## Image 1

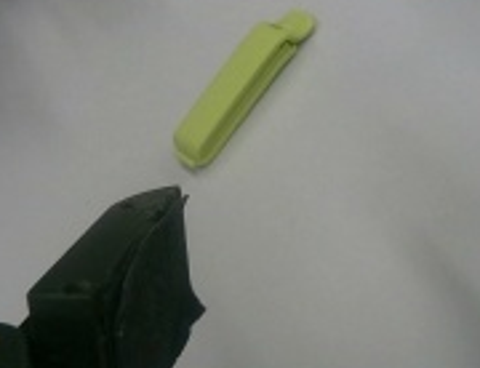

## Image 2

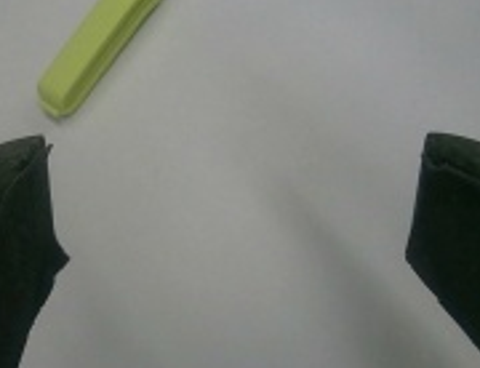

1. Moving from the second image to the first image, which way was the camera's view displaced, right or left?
left
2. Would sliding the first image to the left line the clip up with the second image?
yes
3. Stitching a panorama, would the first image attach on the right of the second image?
no
